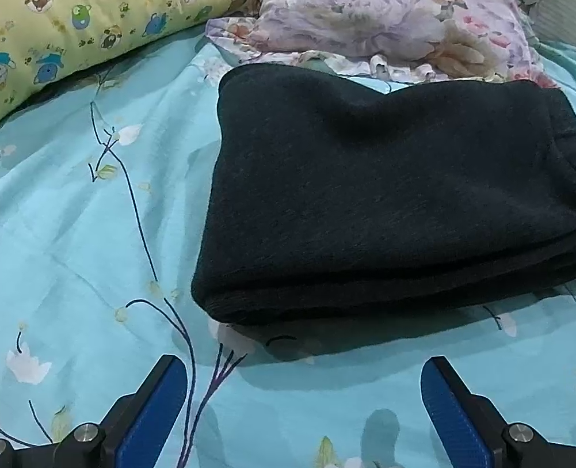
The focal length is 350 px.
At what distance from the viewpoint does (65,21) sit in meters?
0.235

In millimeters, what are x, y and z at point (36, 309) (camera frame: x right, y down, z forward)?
(-132, 36, 149)

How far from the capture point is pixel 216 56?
1.146ft

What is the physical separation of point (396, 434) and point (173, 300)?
11.6cm

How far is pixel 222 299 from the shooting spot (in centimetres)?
12.6

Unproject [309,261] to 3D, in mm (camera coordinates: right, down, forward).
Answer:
(7, 9, 122)

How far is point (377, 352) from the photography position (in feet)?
0.481

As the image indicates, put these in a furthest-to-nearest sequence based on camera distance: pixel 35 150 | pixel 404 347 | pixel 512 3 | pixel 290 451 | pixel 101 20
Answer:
pixel 512 3 → pixel 101 20 → pixel 35 150 → pixel 404 347 → pixel 290 451

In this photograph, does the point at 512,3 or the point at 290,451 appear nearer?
the point at 290,451

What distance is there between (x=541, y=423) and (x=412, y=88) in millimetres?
185

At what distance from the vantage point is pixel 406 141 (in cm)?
17.0

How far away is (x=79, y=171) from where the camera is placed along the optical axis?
8.82 inches

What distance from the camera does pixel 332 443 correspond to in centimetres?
11.7

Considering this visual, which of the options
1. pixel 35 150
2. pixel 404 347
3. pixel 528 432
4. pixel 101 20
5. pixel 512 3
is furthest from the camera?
pixel 512 3

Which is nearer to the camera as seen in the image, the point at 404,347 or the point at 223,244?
the point at 223,244

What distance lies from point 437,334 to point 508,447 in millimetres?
95

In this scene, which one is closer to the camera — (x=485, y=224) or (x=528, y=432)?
(x=528, y=432)

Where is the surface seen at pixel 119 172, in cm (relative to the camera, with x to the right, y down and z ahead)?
(-11.5, -4.4, 22.2)

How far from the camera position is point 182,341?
147 mm

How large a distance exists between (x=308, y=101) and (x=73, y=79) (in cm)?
30.0

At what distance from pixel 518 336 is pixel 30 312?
25.5 cm

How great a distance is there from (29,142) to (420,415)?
33.1 cm

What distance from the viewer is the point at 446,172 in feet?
0.507
